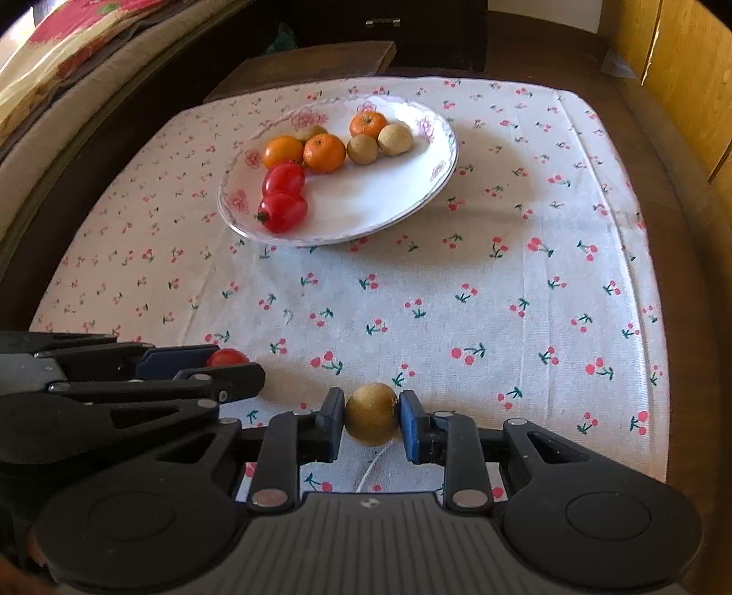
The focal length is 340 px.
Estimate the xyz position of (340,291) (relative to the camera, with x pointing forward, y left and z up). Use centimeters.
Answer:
(21.8, 1.8, 1.7)

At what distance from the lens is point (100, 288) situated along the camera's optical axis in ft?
0.85

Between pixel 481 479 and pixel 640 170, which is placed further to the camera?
pixel 640 170

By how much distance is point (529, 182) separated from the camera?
9.22 inches

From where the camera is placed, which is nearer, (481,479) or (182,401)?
(481,479)

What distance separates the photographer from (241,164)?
25.9cm

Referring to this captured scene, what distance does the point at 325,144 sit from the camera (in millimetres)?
241

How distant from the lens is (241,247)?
0.822ft

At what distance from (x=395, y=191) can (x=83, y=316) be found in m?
0.31

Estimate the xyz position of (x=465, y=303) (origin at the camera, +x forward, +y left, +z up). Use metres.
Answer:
(0.201, -0.058, 0.009)

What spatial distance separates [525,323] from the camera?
188mm

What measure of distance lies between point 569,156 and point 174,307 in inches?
14.08

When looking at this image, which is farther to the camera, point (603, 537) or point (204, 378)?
point (204, 378)

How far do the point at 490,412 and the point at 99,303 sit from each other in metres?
0.34

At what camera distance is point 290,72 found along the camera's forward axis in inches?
15.64

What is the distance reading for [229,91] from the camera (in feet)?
1.34

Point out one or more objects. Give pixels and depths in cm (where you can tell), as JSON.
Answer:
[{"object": "dark wooden stool", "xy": [302, 69], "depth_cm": 39.6}, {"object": "bright cushion", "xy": [55, 69]}, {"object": "round tan-brown fruit", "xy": [372, 414], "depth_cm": 13.4}]

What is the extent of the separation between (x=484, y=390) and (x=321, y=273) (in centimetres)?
12.8
